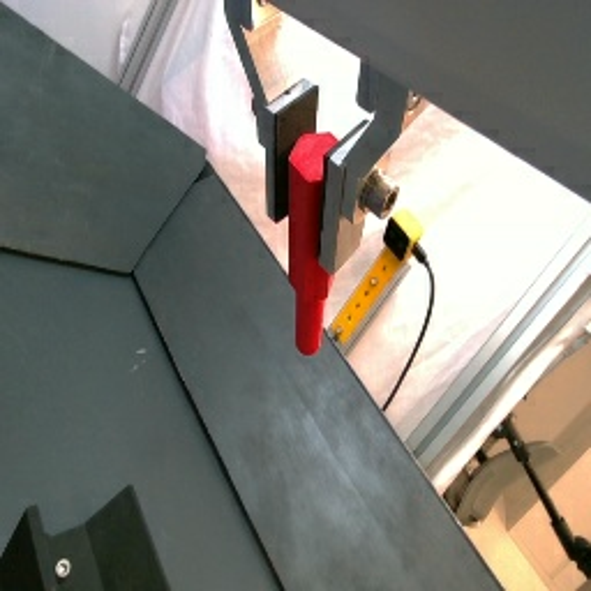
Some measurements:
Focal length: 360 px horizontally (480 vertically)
Operator: What's the distance to point 372,165 from the camera position? In centimeters, please.
Robot: around 10.2 centimeters
Operator: Point 571,312 — depth? In centimeters, please.
Robot: around 50.2 centimeters
Operator: When you look at this photo, can you tell me which of the two, point 33,303 or point 548,220, is positioned farther away from the camera that took it?
Robot: point 548,220
Operator: Looking at this photo, what's the depth of point 79,241? In centimeters, please.
Robot: around 48.4 centimeters
Operator: please estimate depth for point 100,278
In centimeters, please.
Robot: around 50.8 centimeters
Operator: Give me the depth of point 70,294. In centimeters, please.
Robot: around 44.9 centimeters
Operator: distance between point 571,312 and point 79,241? In centimeters, please.
Robot: around 68.3 centimeters
